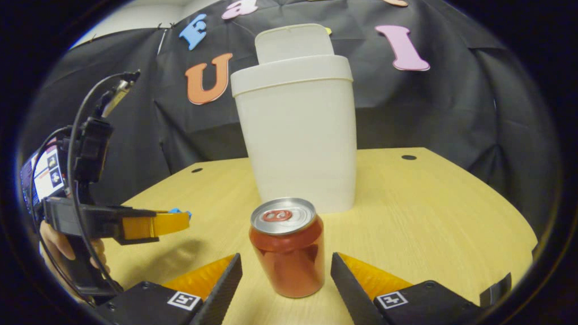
Depth estimate for pixel (276, 107), please. In millimeters, please.
=> 265
Estimate the camera's range to pixel (178, 286). In millimeters, please.
=> 72
Could you tell me how far apart pixel (169, 255) and pixel (214, 65) really are in millimeters?
=> 926
What's the range from the camera to pixel (344, 296) in millimeters?
=> 91
What's the depth of pixel (214, 65) in this frame in millimeters?
=> 742
Quick one: depth of pixel (384, 173) in millimeters?
=> 436
What is the depth value of pixel (169, 255) in millimeters?
=> 220
